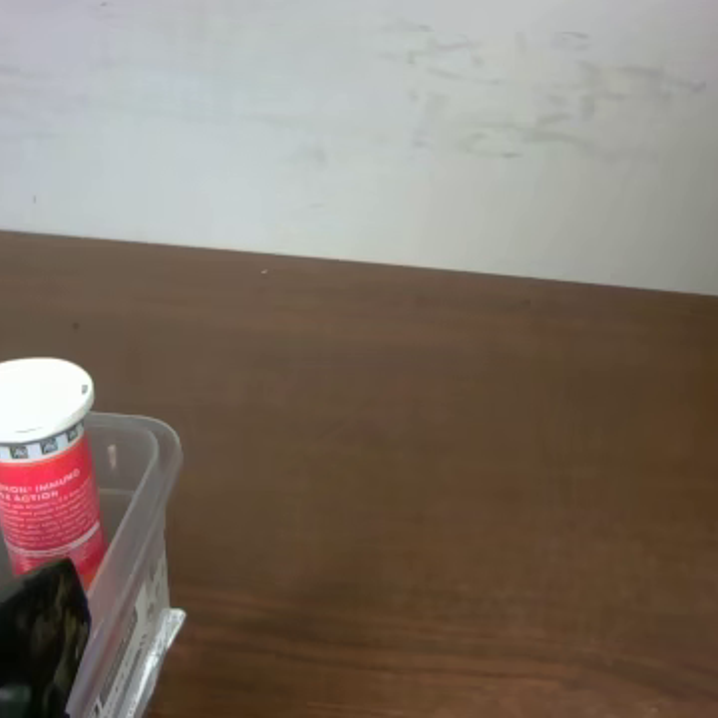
[request] Is the gap between the fingertips and the white cap located at (24, 399) smaller than 9 centimeters? Answer yes or no.
[reply] no
[request] Is the gap between the fingertips and the box located at (134, 441) smaller than 10 centimeters? Answer yes or no.
[reply] no
